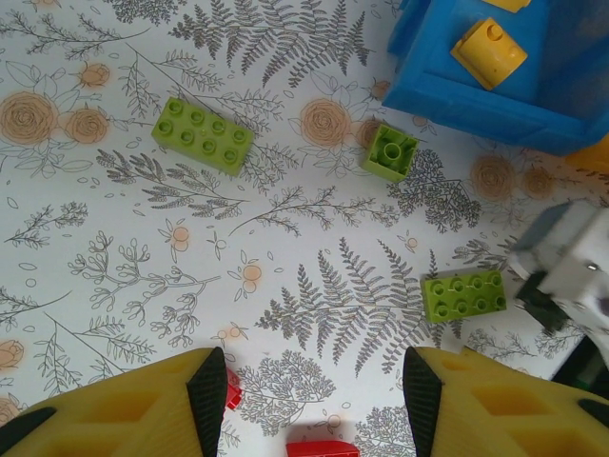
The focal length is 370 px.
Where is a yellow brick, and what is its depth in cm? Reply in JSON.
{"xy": [488, 52], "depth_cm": 28.9}
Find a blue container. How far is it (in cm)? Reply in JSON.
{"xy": [495, 105], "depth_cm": 25.3}
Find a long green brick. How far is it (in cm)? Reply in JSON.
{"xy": [201, 135], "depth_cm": 25.8}
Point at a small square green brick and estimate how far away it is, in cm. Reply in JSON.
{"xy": [390, 152], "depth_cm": 28.0}
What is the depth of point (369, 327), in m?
0.28
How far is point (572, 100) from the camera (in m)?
0.28
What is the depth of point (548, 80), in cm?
31.0
